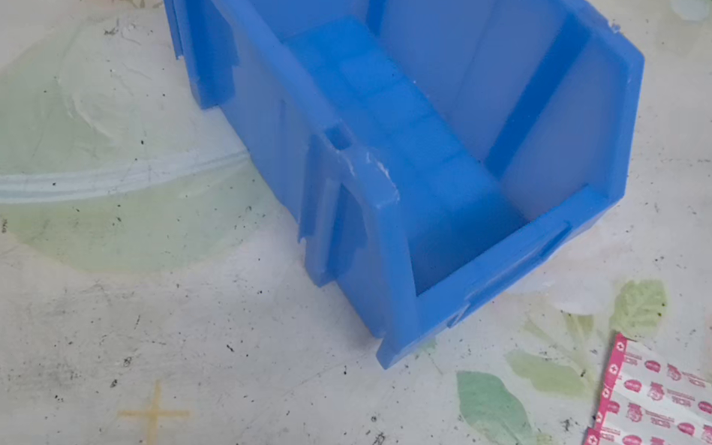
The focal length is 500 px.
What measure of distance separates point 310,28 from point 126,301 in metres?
0.219

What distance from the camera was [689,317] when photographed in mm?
305

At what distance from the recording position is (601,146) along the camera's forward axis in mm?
261

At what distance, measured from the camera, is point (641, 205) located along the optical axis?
0.344m

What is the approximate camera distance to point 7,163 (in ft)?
0.970

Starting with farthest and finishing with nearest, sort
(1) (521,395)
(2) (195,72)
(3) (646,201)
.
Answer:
(3) (646,201), (2) (195,72), (1) (521,395)

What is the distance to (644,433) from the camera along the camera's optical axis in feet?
0.864

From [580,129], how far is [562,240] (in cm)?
5.4

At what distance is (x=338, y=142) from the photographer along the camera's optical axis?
0.645ft

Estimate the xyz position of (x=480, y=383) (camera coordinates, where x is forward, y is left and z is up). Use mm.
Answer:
(267, -67, -82)

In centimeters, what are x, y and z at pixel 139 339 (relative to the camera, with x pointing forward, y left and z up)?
(25.5, 11.2, -5.7)

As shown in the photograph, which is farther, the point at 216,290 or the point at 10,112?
the point at 10,112

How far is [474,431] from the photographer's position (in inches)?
10.00

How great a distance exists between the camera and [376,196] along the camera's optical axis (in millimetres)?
181

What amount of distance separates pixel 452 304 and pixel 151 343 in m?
0.153

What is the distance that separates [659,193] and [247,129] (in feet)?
0.907

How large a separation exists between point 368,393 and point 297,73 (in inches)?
5.89

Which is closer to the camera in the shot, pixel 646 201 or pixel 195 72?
pixel 195 72

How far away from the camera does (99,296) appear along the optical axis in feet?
0.863

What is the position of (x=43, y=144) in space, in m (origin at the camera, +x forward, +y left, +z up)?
(0.305, 0.185, 0.042)

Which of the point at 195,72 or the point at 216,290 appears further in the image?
the point at 195,72

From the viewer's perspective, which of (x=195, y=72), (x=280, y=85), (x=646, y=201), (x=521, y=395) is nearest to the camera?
(x=280, y=85)

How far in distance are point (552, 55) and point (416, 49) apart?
0.358ft
